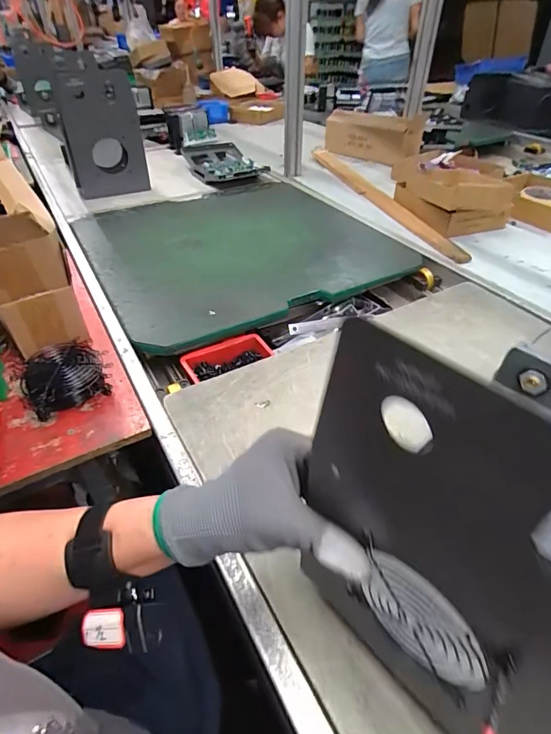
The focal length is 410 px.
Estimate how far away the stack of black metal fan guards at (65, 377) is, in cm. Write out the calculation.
Opposite edges: (23, 395), (102, 361)
Actual span ≈ 11.4 cm
Apparent span = √((102 − 23)² + (395 − 361)²) = 86 px
Distance = focal length × actual span / apparent span = 410 × 11.4 / 86 = 54.3 cm
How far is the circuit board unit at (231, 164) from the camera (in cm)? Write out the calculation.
Opposite edges: (192, 173), (269, 167)
Actual span ≈ 23.8 cm
Apparent span = √((269 − 192)² + (173 − 167)²) = 77 px
Distance = focal length × actual span / apparent span = 410 × 23.8 / 77 = 126.7 cm
